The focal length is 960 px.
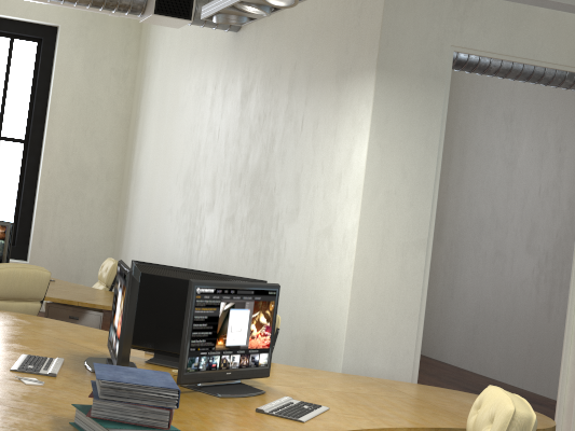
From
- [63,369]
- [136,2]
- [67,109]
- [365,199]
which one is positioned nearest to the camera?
[63,369]

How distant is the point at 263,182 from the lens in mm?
8508

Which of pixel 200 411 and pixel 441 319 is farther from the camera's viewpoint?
pixel 441 319

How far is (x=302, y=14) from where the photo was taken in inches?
321

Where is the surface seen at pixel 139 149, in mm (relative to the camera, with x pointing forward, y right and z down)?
(12549, -1934, -872)

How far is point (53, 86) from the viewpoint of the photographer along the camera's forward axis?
12.8 metres

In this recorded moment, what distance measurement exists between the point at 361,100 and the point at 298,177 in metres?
1.07

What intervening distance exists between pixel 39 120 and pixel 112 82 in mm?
1154

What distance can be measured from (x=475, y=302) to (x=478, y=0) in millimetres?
7179

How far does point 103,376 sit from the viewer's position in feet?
11.6

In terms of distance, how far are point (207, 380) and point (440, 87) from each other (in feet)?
10.5

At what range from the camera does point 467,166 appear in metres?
14.2

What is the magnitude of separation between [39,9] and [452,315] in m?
7.13

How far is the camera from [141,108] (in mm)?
12704

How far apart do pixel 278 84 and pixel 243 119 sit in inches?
31.7

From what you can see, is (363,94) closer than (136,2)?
Yes

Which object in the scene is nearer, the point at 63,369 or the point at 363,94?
the point at 63,369

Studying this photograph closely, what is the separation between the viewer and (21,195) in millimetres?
12947

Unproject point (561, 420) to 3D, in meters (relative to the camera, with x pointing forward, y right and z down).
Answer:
(7.59, 1.92, 1.47)

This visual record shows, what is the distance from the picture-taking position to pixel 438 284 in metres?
14.6

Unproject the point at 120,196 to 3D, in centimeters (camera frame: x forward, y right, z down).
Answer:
(1320, -231, -25)

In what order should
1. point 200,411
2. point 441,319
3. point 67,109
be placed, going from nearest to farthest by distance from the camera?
point 200,411 → point 67,109 → point 441,319

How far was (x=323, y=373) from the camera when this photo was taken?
6.12m
